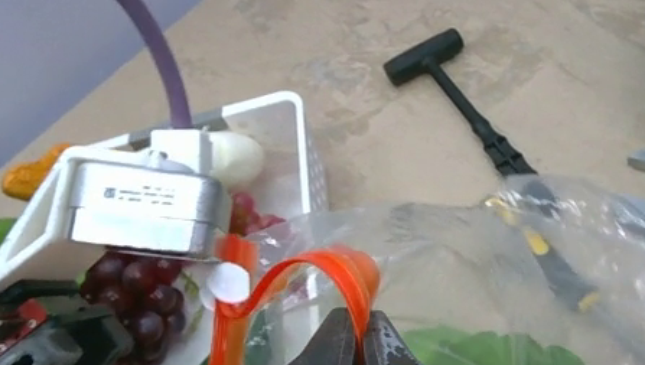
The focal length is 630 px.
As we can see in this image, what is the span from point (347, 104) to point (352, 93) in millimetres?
14

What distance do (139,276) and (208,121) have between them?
0.128 meters

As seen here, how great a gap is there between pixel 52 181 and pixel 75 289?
4.4 cm

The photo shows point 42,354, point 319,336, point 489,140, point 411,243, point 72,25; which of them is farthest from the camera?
point 72,25

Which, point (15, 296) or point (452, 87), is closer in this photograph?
point (15, 296)

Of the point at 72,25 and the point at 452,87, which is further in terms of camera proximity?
the point at 72,25

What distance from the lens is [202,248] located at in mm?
184

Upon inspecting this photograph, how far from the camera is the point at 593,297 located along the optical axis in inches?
14.85

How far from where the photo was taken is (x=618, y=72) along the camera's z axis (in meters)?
0.488

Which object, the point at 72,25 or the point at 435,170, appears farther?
the point at 72,25

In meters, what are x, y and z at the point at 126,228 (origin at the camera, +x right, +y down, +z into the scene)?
(-0.055, 0.013, 0.183)

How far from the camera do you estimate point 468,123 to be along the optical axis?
49.9cm

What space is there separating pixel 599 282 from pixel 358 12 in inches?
14.59

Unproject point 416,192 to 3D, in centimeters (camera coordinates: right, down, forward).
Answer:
(7.4, 0.8, 48.6)

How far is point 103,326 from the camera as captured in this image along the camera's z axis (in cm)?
22.3

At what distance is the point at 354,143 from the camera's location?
53.6cm

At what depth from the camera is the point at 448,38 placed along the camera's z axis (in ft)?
1.778

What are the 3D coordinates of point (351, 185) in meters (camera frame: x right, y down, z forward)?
(0.025, 0.002, 0.511)

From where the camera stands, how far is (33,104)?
0.692 m

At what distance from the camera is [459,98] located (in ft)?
1.671

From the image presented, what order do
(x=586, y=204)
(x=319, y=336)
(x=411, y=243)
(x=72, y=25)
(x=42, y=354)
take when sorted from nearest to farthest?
(x=319, y=336) → (x=42, y=354) → (x=411, y=243) → (x=586, y=204) → (x=72, y=25)

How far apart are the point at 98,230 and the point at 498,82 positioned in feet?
1.359

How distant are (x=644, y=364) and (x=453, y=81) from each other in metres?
0.271
